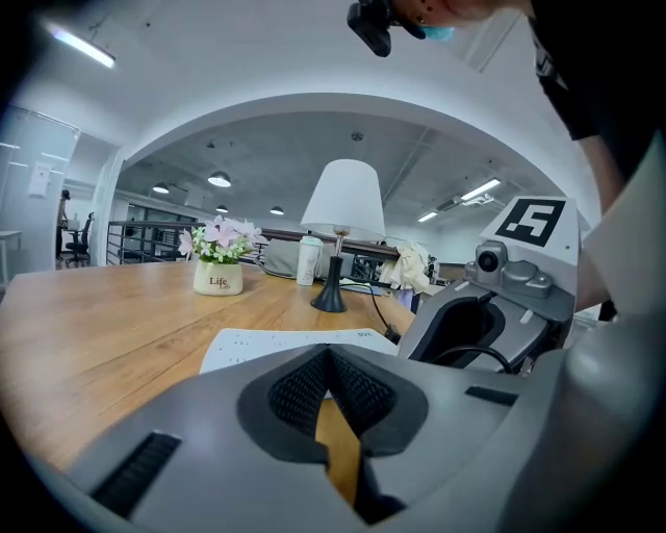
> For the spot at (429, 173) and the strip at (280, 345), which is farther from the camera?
spot at (429, 173)
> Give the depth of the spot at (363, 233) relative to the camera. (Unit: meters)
0.371
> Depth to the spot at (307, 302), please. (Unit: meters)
0.416
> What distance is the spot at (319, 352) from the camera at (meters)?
0.096
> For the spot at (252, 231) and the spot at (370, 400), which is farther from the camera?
spot at (252, 231)
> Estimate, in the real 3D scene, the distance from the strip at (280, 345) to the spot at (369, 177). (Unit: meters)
0.366
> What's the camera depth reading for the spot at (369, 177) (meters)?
0.325
